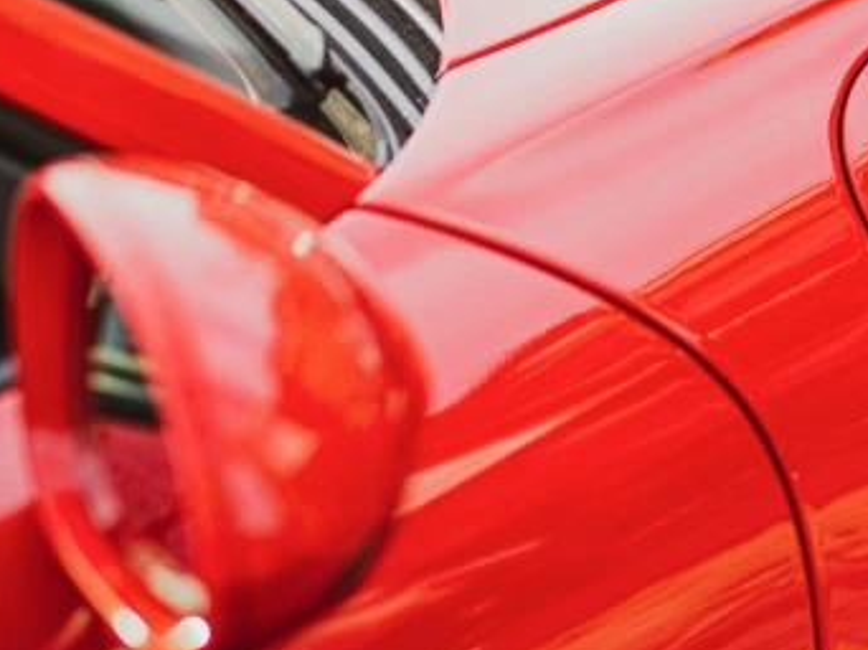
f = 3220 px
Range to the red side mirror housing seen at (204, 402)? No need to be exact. 1.08 metres
